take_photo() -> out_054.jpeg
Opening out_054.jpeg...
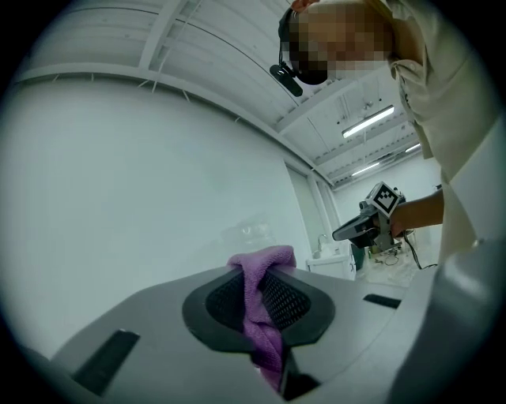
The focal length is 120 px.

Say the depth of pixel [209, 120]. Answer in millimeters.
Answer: 1020 mm
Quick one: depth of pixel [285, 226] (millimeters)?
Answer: 1296 mm
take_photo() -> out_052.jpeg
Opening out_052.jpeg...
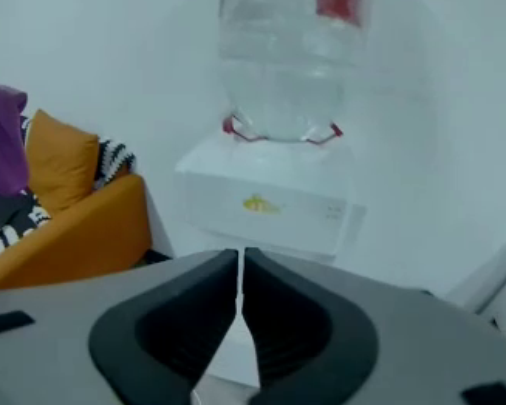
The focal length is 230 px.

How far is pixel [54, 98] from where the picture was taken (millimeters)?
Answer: 823 mm
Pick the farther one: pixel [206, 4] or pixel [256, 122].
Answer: Pixel [206, 4]
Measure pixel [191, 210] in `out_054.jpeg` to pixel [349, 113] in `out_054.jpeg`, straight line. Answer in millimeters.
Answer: 3235 mm
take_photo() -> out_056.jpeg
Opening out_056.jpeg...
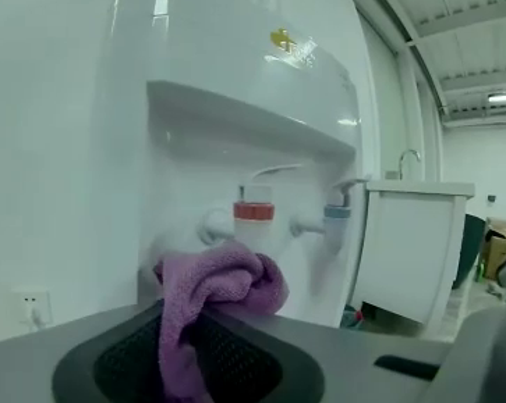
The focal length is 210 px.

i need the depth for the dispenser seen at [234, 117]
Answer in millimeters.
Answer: 145 mm
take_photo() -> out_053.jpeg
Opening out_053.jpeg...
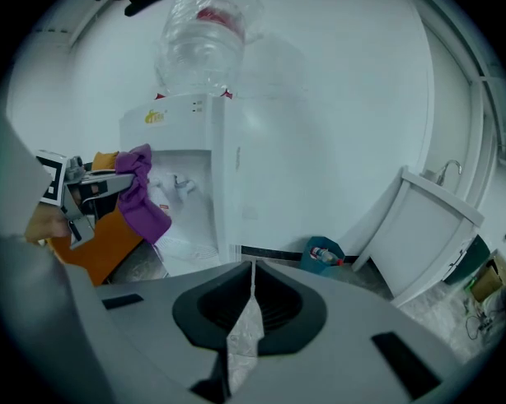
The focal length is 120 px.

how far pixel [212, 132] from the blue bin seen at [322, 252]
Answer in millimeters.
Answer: 754 mm
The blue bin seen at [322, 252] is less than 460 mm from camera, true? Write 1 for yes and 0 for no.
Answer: 0
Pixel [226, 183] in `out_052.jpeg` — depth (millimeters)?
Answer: 344 mm
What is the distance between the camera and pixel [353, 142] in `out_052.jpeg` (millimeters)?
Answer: 628 mm
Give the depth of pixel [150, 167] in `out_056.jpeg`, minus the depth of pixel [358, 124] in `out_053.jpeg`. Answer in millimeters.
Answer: -302 mm
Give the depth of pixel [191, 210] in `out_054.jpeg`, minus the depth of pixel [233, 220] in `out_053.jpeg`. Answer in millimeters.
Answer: 273 mm
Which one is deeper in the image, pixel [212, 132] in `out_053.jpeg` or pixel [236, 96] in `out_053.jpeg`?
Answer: Pixel [236, 96] in `out_053.jpeg`
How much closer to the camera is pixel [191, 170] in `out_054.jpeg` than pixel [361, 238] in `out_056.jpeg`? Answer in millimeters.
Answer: 417 mm
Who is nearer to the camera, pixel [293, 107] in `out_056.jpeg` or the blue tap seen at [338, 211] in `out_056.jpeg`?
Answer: Pixel [293, 107] in `out_056.jpeg`
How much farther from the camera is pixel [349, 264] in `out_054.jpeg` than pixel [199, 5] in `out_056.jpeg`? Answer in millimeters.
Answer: 954 mm
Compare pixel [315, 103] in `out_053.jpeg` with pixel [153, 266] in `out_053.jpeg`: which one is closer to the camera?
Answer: Pixel [315, 103] in `out_053.jpeg`
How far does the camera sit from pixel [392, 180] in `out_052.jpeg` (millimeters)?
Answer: 661 mm
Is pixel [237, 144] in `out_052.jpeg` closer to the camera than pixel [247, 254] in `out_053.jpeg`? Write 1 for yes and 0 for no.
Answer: 1
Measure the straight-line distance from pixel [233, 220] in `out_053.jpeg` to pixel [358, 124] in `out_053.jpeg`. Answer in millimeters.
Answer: 714 mm
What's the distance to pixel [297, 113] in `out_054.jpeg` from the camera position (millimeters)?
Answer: 1571 mm
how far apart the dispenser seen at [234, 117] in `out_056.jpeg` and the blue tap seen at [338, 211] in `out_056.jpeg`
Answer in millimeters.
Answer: 133 mm
